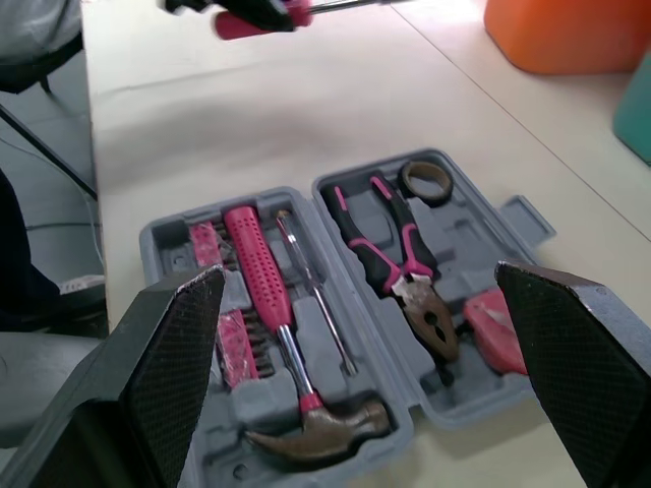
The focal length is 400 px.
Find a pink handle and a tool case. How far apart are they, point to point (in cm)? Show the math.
Pink handle: pixel (268, 290), depth ~ 25.6 cm
Tool case: pixel (469, 234), depth ~ 29.4 cm
Gap in the image plane ~ 14.8 cm
Depth gap = 29.4 - 25.6 = 3.8 cm
Straight-line distance = sqrt(gap in the image plane**2 + depth gap**2) = sqrt(14.8**2 + 3.8**2) = 15.3 cm
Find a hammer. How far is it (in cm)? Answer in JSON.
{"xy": [329, 436], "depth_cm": 20.6}
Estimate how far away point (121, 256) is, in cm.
29.1
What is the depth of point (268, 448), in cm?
20.4
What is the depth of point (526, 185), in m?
0.335
